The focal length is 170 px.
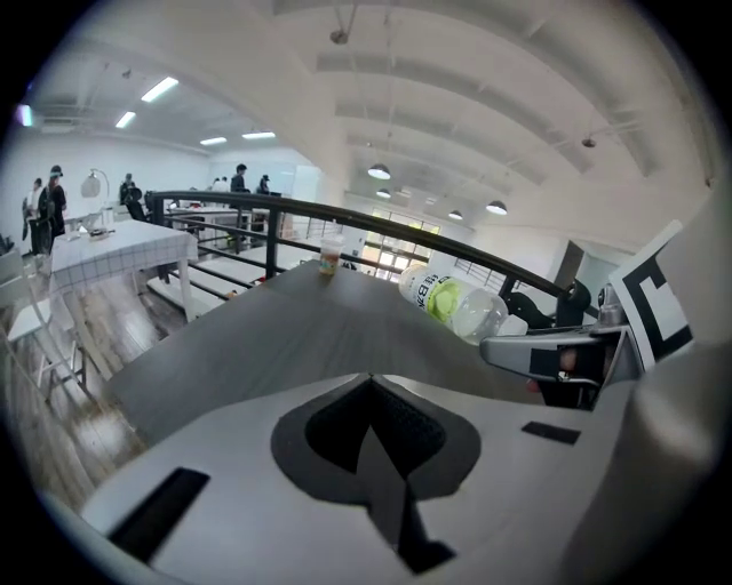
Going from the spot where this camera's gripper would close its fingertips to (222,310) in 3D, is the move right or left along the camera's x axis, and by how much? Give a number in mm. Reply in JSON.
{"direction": "left", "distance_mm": 318}

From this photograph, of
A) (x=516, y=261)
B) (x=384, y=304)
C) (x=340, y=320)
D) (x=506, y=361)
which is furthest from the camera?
(x=516, y=261)

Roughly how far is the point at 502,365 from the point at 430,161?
5.995 metres

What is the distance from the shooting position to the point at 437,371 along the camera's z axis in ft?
1.033

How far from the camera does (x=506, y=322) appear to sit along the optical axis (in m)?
0.142

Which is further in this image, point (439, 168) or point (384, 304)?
point (439, 168)

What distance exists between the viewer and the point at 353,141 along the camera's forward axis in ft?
14.042

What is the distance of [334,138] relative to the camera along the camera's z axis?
372.1 centimetres

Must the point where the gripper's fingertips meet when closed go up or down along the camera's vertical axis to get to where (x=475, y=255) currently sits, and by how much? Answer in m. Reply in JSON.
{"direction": "up", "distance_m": 0.240}

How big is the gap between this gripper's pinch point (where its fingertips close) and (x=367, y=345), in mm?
243

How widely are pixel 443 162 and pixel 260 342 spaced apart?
5.960m

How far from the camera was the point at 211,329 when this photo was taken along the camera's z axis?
24.6 centimetres

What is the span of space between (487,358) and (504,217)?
6.482 meters

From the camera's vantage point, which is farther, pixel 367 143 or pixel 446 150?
pixel 367 143

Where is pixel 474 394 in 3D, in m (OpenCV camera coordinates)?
(0.196, 0.196, 0.266)

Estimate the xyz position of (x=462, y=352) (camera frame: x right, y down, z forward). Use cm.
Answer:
(24.3, 16.2, 40.4)

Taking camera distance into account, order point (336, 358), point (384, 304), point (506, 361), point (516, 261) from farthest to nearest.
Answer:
point (516, 261), point (384, 304), point (336, 358), point (506, 361)

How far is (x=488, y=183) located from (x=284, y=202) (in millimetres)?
6016

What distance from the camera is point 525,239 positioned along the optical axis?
3.740 meters

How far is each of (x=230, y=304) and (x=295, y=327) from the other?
0.550ft

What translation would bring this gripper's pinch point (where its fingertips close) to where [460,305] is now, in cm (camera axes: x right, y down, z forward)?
(9.2, -3.6, 6.8)

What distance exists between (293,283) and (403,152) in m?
5.694

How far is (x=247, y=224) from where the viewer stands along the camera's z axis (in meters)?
2.574

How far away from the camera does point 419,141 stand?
3614 mm

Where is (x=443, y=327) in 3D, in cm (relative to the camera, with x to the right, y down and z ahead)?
(23.4, 11.8, 51.6)

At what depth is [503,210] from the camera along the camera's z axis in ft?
11.262

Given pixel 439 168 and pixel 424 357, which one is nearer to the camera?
pixel 424 357
